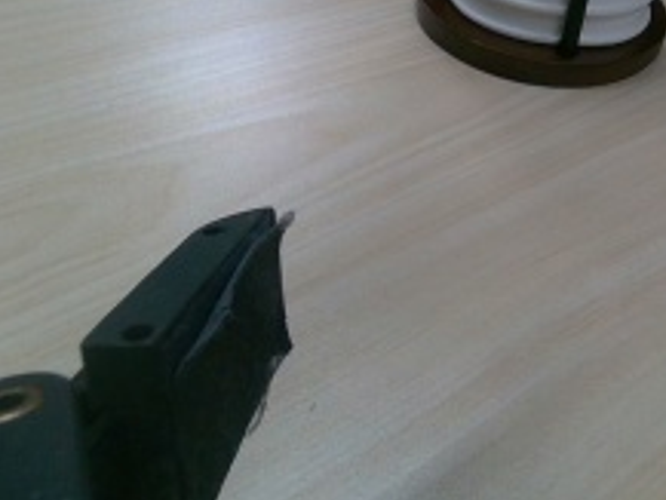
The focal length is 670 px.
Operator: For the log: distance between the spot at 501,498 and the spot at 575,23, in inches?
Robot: 6.5 inches
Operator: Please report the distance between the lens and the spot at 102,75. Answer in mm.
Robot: 246 millimetres
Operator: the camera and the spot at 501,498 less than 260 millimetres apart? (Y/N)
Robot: Y
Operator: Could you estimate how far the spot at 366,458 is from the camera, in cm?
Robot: 14.9 centimetres
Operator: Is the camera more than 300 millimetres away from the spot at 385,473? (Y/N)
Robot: N
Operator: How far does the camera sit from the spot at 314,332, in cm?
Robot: 17.1 centimetres
